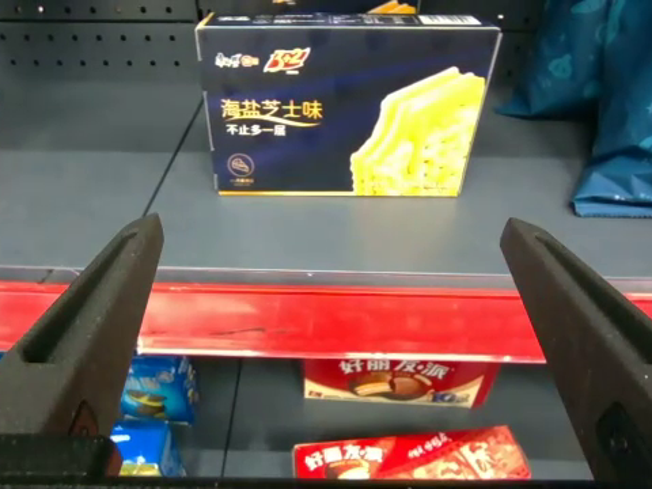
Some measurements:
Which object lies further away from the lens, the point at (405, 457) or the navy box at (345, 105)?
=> The point at (405, 457).
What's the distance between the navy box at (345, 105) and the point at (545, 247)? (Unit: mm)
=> Around 180 mm.
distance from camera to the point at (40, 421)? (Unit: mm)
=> Around 62 mm.
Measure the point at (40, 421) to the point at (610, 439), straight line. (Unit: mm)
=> Around 95 mm.
